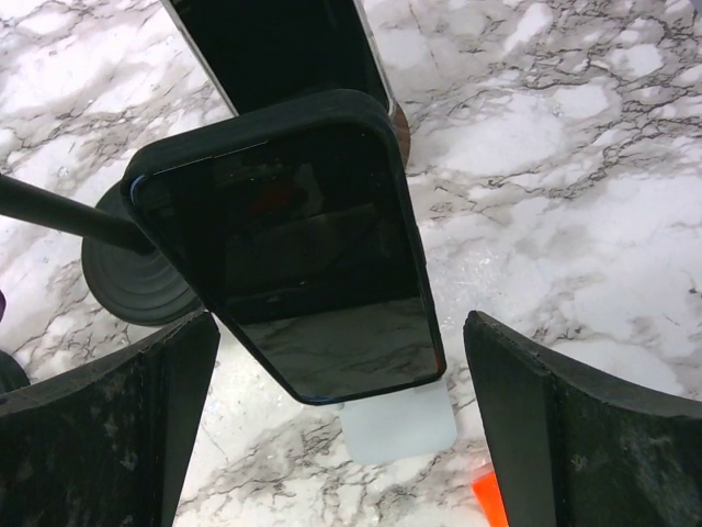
To tow the black clamp stand at pixel <129, 279> closer to the centre of the photo, which side of it should the rope be tied to, right or left?
Answer: right
Counting pixel columns from the left edge, does the black clamp stand at pixel <129, 279> come after the middle column?
Answer: no
